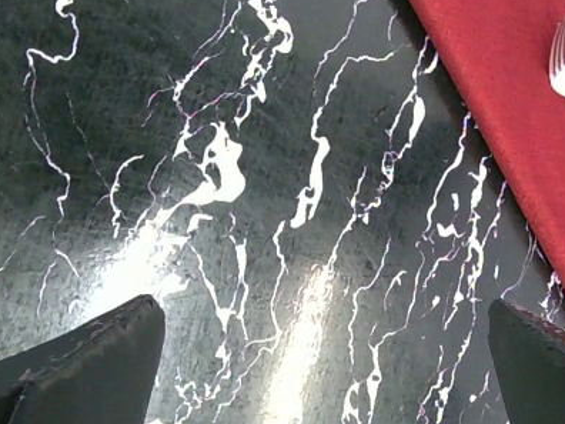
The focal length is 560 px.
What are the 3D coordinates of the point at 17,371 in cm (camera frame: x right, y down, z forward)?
(-4.2, 2.6, 9.2)

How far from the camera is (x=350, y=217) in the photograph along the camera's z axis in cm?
32.6

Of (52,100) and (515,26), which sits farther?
(515,26)

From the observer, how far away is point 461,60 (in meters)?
0.332

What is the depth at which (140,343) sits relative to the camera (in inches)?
5.15

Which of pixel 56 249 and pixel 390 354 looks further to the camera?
pixel 390 354

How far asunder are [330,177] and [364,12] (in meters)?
0.095

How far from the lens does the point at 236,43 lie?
0.283 metres

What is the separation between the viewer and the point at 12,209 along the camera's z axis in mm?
246

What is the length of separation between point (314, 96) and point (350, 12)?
0.170 ft

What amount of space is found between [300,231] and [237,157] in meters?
0.055

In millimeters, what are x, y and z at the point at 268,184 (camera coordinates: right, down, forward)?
(-7, -14, 300)

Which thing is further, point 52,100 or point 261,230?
point 261,230

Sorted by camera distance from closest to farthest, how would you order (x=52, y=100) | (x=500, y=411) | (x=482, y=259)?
(x=52, y=100), (x=482, y=259), (x=500, y=411)

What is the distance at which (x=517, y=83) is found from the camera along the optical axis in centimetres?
36.6

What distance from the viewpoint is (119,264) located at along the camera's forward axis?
0.269 meters

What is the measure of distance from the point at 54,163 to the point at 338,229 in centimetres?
15.2

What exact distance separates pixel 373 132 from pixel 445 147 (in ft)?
0.194

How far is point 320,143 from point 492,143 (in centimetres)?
12.7

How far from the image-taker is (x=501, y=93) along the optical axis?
1.164 feet

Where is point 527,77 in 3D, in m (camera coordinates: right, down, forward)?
(0.169, -0.093, 0.374)

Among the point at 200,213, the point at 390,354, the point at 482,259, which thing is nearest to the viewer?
the point at 200,213

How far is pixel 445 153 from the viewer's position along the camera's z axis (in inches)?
13.95
